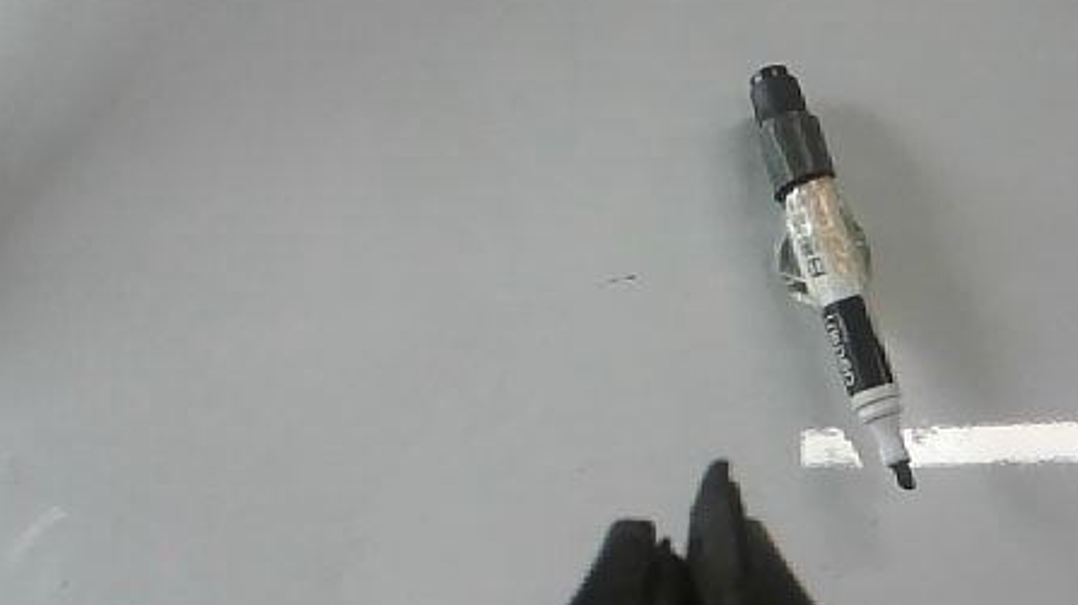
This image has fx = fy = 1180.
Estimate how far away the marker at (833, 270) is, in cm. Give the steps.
True size ≈ 12.9 cm
Edges: (775, 66), (890, 469)
Apparent size = √((890 − 775)² + (469 − 66)²) = 419 px
Depth = focal length × true size ÷ apparent size = 1180 × 12.9 ÷ 419 = 36.3 cm
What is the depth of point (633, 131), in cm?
39.0
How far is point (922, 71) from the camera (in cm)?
39.1
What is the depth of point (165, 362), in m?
0.380
